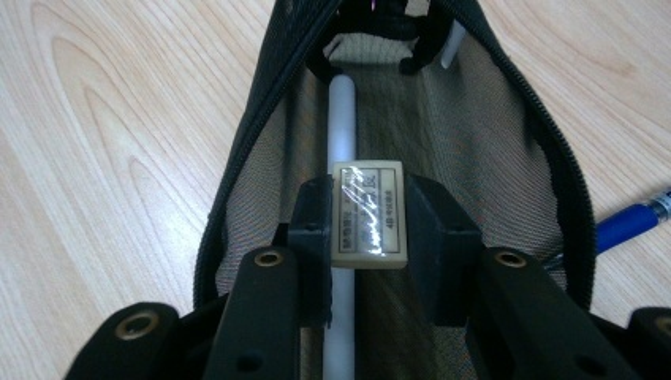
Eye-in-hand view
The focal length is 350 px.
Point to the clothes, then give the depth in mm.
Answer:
I can't find the clothes in this picture.
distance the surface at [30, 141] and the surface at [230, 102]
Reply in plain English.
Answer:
The surface at [30, 141] and the surface at [230, 102] sit about 104mm from each other.
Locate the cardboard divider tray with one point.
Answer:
I don't see the cardboard divider tray anywhere in the frame.
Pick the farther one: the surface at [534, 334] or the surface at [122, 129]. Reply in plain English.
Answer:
As for the surface at [534, 334] and the surface at [122, 129], the farther away is the surface at [122, 129].
